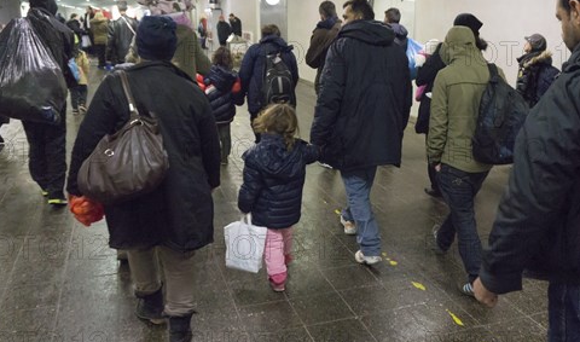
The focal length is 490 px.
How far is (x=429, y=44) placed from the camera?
4698 mm

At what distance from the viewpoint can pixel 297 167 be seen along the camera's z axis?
2789mm

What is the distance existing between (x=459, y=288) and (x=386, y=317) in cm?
58

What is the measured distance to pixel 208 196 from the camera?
232cm

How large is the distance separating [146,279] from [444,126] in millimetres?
1837

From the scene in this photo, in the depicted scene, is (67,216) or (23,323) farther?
(67,216)

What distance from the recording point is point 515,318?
2.75 m

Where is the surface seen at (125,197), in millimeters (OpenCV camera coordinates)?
(-672, 108, 2035)

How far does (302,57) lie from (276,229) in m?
10.9

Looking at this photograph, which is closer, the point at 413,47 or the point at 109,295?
the point at 109,295

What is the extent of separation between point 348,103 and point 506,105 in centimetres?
91

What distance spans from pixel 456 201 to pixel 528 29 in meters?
4.21

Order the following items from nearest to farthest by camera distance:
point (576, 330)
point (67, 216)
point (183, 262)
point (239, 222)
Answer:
point (576, 330)
point (183, 262)
point (239, 222)
point (67, 216)

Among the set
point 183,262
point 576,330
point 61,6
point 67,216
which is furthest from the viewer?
point 61,6

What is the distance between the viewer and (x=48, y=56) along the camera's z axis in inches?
151

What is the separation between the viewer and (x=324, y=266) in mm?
3333

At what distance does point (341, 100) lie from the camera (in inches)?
120

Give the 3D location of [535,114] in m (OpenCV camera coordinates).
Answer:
(0.69, -0.16, 1.36)

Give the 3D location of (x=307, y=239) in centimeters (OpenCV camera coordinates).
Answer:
(13, 52, 375)

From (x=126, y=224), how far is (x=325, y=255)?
5.31 feet

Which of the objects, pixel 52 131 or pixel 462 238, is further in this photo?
pixel 52 131

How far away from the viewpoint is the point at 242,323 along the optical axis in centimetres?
270

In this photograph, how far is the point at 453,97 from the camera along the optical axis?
277cm
